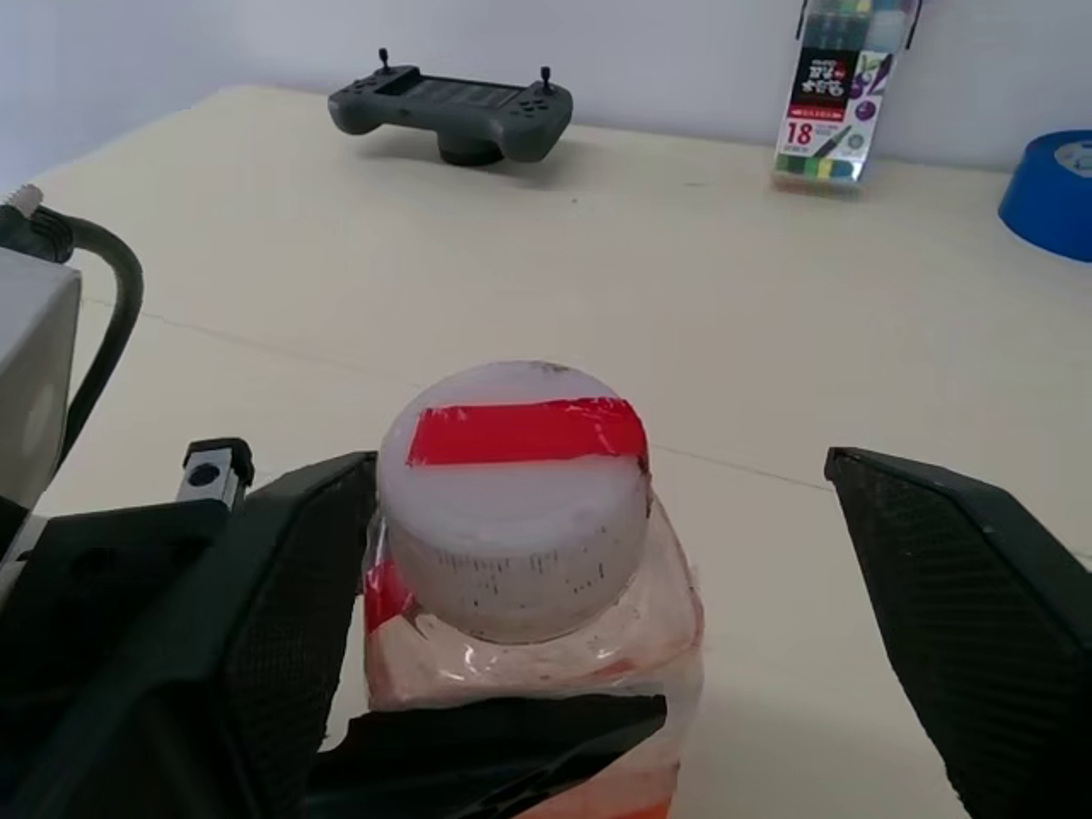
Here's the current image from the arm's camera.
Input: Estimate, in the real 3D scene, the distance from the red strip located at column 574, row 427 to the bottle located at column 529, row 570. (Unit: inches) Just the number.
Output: 0.8
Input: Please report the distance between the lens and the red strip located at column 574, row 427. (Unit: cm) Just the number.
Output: 9.1
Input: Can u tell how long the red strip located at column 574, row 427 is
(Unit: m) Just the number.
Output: 0.031
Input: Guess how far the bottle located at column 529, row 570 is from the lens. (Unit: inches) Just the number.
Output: 3.2
